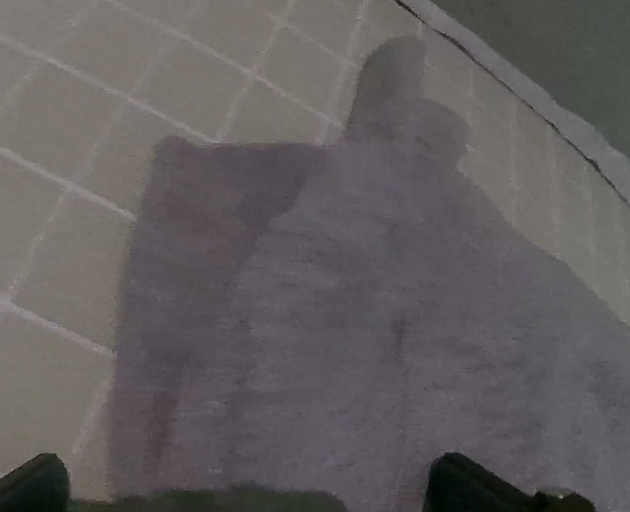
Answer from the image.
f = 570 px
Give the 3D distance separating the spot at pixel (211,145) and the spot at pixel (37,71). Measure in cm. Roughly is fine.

7

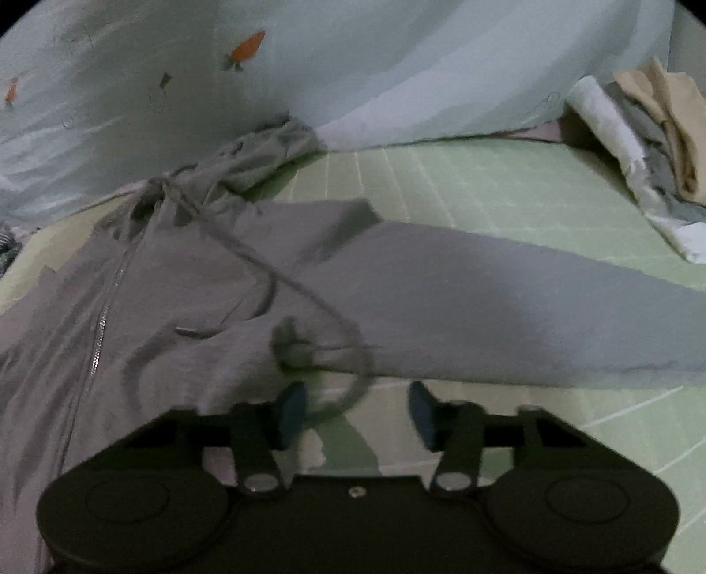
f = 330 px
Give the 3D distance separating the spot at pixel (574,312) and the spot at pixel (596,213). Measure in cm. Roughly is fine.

19

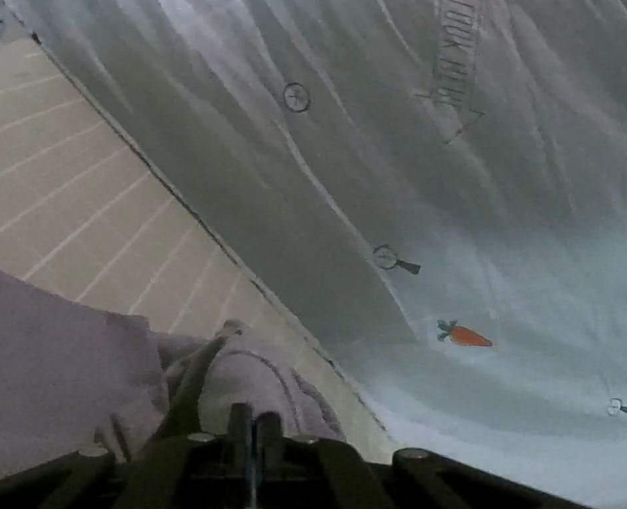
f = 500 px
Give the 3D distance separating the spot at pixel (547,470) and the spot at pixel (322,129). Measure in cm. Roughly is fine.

61

